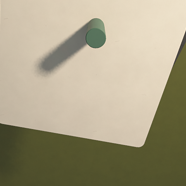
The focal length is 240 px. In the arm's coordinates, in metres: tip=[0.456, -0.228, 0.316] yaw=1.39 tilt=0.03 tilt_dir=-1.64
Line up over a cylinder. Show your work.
Cylinder: at (95, 33)
Going straight down, the gripper lands at: (95, 33)
Gap right in the image ≈ 0.001 m
Gap up in the image ≈ -0.001 m
Image right, in the arm's axes = (cos(yaw), sin(yaw)) = (cos(1.39), sin(1.39)) = (0.180, 0.984)
Image up, in the arm's axes = (-sin(yaw), cos(yaw)) = (-0.984, 0.180)
Move = gap right × image right + gap up × image up = 0.001 × (0.180, 0.984) + (-0.001) × (-0.984, 0.180) = (0.001, 0.001) m
Goal = tip + move = (0.456, -0.228) + (0.001, 0.001) = (0.457, -0.227) m
Length of the move = √(0.001² + 0.001²) = 0.001 m
Lined up before the move (within 0.02 m)? 0.001 < 0.02, so yes
